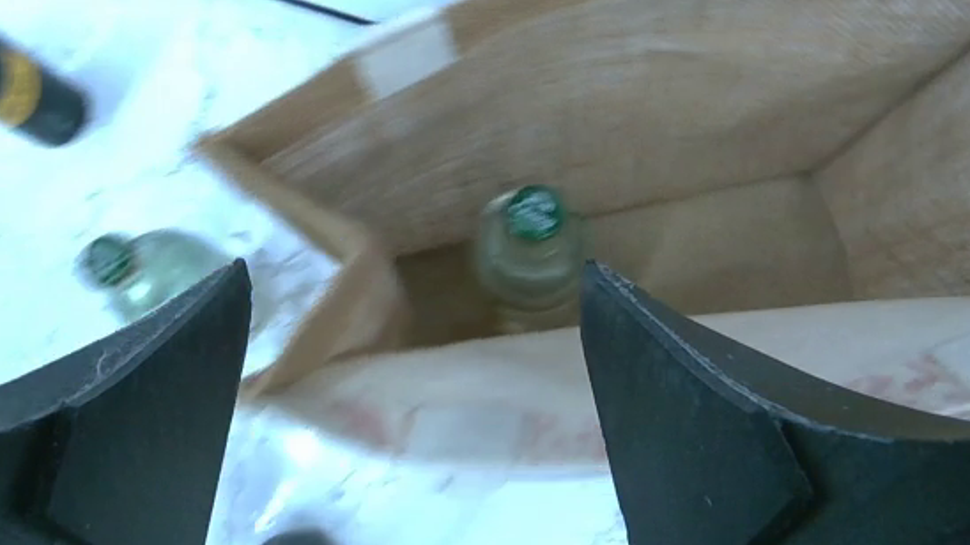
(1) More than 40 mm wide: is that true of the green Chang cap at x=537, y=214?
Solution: No.
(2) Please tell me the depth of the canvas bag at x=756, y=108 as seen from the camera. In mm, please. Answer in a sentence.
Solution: Relative to the camera, the canvas bag at x=756, y=108 sits at a depth of 360 mm.
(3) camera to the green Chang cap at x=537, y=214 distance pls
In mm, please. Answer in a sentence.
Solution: Relative to the camera, the green Chang cap at x=537, y=214 sits at a depth of 313 mm.
